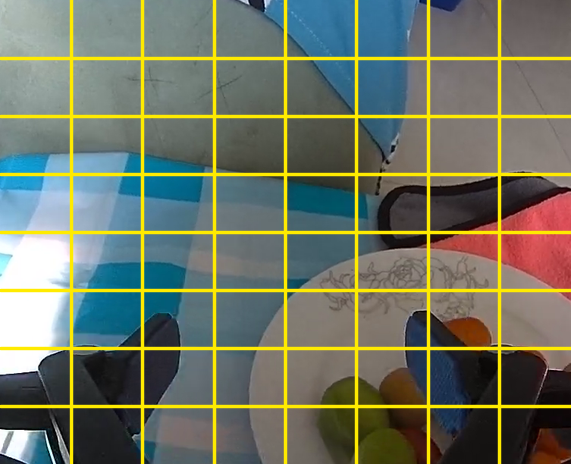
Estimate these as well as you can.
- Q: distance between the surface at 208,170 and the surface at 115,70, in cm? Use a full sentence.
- The 3D distance between the surface at 208,170 and the surface at 115,70 comes to 9.3 cm.
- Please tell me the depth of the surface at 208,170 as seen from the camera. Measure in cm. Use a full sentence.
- The picture puts the surface at 208,170 at a depth of 38.4 cm.
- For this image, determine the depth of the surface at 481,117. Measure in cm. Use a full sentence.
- The camera sees the surface at 481,117 at a depth of 116.1 cm.
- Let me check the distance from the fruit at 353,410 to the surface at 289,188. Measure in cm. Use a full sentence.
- The surface at 289,188 lies at a distance from the fruit at 353,410 of about 18.4 cm.
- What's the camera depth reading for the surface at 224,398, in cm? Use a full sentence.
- Measured from the camera, the surface at 224,398 is 26.2 cm away.
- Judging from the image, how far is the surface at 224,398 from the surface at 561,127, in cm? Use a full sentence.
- The surface at 561,127 lies at a distance from the surface at 224,398 of about 117.6 cm.
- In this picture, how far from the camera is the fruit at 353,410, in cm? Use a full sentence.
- The camera sees the fruit at 353,410 at a depth of 23.3 cm.
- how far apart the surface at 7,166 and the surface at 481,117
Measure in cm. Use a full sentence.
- The straight-line distance between the surface at 7,166 and the surface at 481,117 is 103.2 cm.
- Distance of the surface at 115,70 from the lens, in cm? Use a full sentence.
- Looking through the camera, the surface at 115,70 is about 34.8 cm away.
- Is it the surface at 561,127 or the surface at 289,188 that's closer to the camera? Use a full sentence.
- Between the surface at 289,188 and the surface at 561,127, the nearer to the camera turns out to be the surface at 289,188.
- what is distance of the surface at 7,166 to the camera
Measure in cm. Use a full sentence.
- Relative to the camera, the surface at 7,166 sits at a depth of 36.2 cm.
